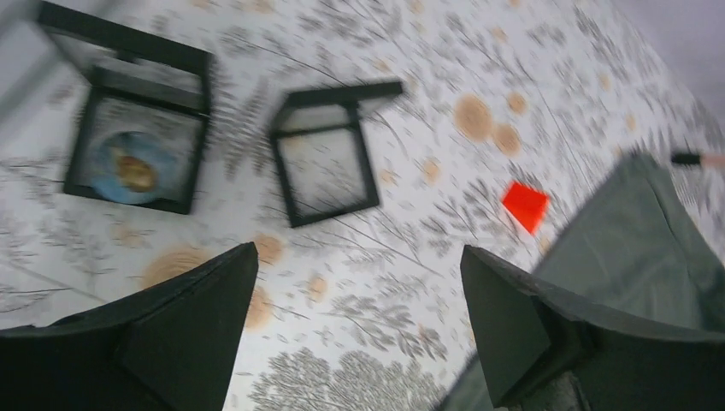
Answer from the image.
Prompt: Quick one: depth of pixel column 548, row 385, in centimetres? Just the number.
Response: 8.0

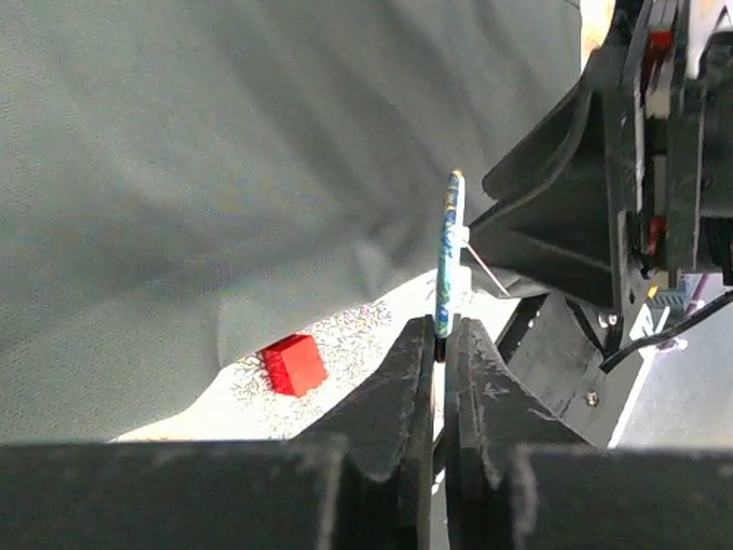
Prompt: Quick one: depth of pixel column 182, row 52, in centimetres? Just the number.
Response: 24.2

